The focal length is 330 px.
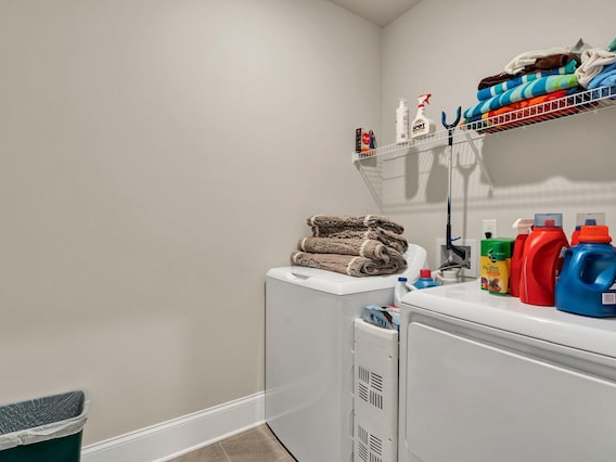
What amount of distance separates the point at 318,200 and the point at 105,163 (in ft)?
3.68

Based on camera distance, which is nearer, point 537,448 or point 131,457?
point 537,448

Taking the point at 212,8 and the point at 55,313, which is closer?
the point at 55,313

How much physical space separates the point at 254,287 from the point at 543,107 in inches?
58.6

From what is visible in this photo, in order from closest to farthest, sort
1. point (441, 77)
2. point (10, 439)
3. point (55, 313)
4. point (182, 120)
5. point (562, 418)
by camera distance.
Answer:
point (562, 418)
point (10, 439)
point (55, 313)
point (182, 120)
point (441, 77)

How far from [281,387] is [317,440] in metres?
0.32

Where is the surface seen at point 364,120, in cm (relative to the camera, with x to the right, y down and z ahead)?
(38, -73, 223)

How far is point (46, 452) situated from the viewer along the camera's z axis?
109 cm

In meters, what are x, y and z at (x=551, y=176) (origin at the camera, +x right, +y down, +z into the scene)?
(1.04, -0.23, 1.44)

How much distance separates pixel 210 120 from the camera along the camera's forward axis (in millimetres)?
1642

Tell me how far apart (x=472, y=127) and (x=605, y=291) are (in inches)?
37.4

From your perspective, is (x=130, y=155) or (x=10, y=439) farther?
(x=130, y=155)

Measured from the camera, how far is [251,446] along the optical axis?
1622mm

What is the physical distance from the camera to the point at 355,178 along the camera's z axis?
2189 mm

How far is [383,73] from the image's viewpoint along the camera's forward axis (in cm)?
228

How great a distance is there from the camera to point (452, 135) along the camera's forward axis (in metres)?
1.66

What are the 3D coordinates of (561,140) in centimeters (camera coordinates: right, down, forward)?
(105, -38, 141)

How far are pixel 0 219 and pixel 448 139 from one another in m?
1.99

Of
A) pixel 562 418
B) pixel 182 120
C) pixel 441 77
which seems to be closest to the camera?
pixel 562 418

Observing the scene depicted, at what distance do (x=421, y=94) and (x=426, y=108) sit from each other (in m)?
0.10

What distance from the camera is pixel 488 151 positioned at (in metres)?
1.65

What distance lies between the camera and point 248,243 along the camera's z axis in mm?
1768

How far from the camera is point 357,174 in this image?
2200 millimetres
